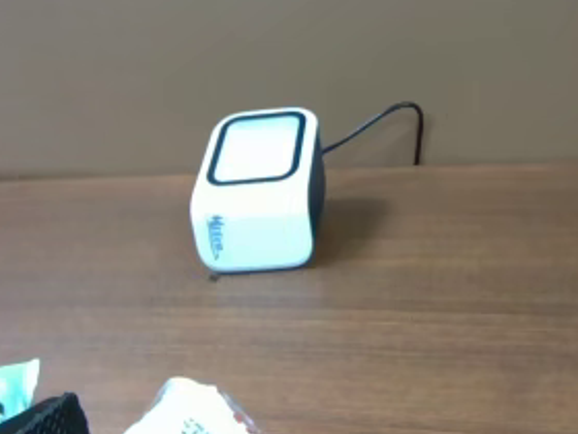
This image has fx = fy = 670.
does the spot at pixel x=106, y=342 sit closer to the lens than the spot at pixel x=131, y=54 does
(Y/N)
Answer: Y
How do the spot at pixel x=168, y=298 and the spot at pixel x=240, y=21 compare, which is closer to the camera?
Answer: the spot at pixel x=168, y=298
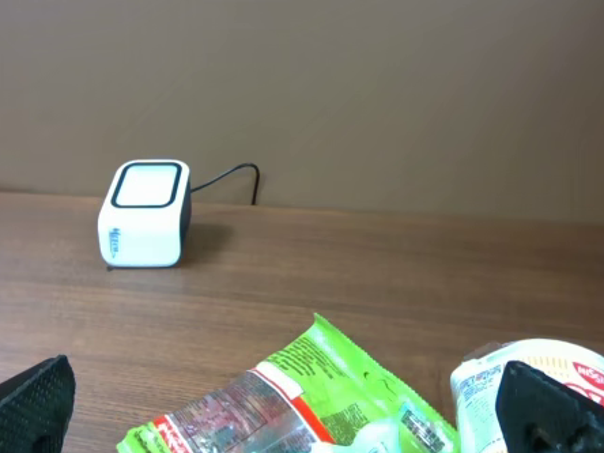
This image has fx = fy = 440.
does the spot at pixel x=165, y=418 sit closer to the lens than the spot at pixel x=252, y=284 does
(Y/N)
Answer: Y
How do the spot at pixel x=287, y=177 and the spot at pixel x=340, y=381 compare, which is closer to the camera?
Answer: the spot at pixel x=340, y=381
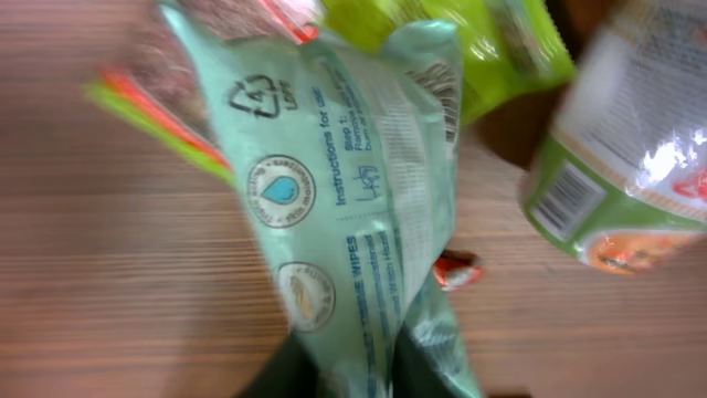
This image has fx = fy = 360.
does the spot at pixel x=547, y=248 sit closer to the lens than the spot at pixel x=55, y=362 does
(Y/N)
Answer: Y
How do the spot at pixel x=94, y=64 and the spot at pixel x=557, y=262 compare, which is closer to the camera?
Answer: the spot at pixel x=94, y=64
